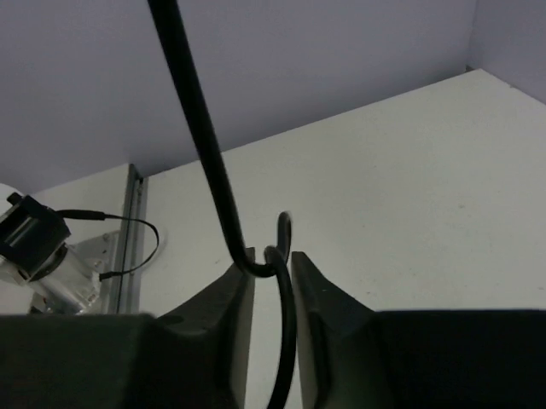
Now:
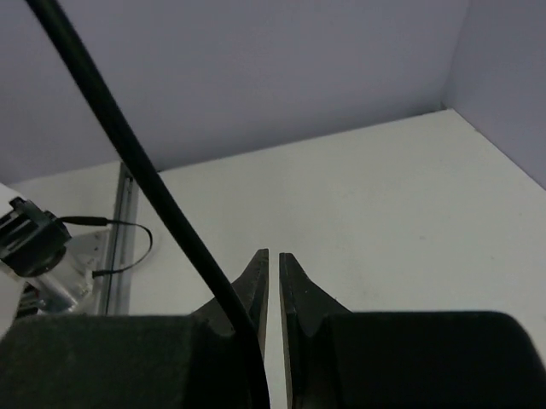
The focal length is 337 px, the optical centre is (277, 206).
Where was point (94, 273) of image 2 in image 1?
[101, 275]
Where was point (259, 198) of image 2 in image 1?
[273, 184]
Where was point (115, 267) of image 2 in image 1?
[125, 269]
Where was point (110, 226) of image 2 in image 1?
[119, 227]
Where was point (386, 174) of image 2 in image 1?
[411, 144]
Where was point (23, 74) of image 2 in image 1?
[21, 79]
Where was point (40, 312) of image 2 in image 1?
hidden
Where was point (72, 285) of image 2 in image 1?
[79, 290]
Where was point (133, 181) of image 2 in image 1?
[143, 182]
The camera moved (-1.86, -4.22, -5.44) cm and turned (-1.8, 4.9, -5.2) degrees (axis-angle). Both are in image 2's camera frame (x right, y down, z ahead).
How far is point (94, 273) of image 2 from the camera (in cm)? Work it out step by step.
Match in image 1: (101, 275)
Lens distortion: small
With the camera's turn undone = (101, 275) rotated by (1.8, -4.9, 5.2) degrees = (58, 249)
Shift in x = 58 - 94 = -36 px
Pixels from centre = 58 - 277 = -219 px
Depth = (focal length * move right - pixels from centre * move ahead) / shift = (337 * (-1.86) - (-219) * (-5.44)) / (-36) = (-626.82 - 1191.36) / (-36) = -1818.18 / (-36) = 50.5 cm
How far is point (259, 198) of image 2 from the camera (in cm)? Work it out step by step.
Match in image 1: (273, 184)
Lens distortion: small
With the camera's turn undone = (273, 184) rotated by (1.8, -4.9, 5.2) degrees = (247, 172)
Shift in y = 172 - 198 = -26 px
Pixels from centre = 172 - 206 = -34 px
Depth = (focal length * move down - pixels from centre * move ahead) / shift = (337 * (-4.22) - (-34) * (-5.44)) / (-26) = (-1422.14 - 184.96) / (-26) = -1607.1 / (-26) = 61.8 cm
